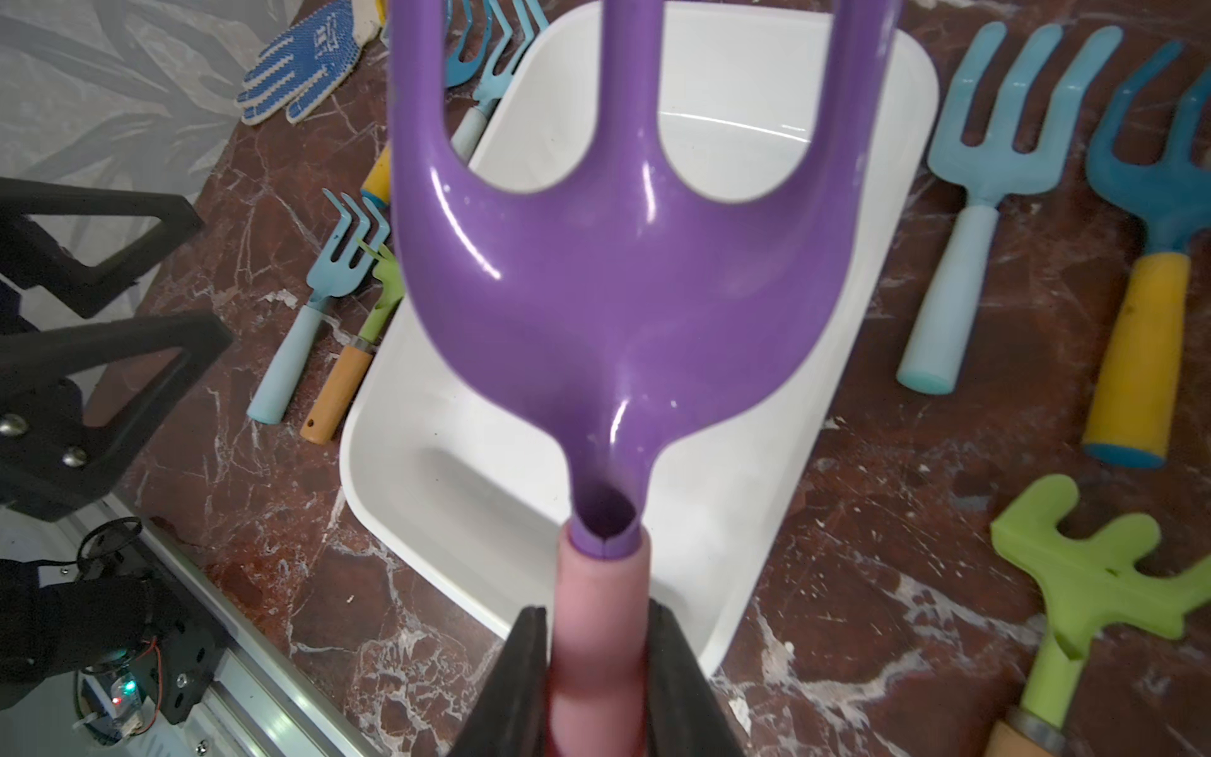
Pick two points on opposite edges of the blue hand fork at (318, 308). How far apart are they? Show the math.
Actual size: about 20.2 cm
Endpoints: (281, 418), (356, 201)
Size in the image = sqrt((356 - 281)^2 + (418 - 201)^2) = 230 px
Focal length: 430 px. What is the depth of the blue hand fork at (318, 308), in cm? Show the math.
Distance from the camera = focal length * actual size / size in the image = 430 * 20.2 / 230 = 37.8 cm
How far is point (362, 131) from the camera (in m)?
0.44
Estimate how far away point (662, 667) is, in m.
0.07
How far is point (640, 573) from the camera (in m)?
0.07
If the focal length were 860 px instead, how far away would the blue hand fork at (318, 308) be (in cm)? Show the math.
Distance from the camera = focal length * actual size / size in the image = 860 * 20.2 / 230 = 75.5 cm
